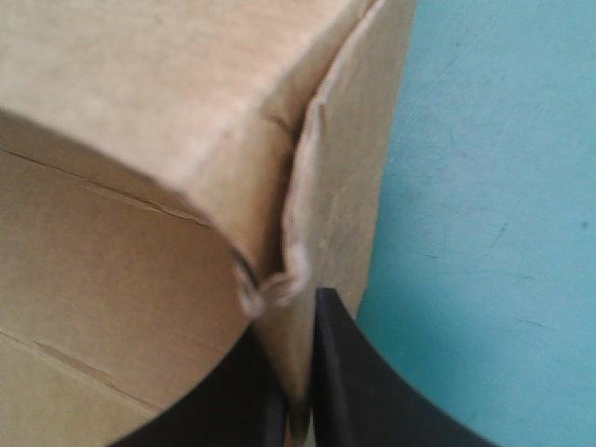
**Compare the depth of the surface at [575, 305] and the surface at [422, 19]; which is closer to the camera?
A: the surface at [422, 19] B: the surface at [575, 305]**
B

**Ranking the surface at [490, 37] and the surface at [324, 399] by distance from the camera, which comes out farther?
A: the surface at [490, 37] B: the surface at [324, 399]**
A

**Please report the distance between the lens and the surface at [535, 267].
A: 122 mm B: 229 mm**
B

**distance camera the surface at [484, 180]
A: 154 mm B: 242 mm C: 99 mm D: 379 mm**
B

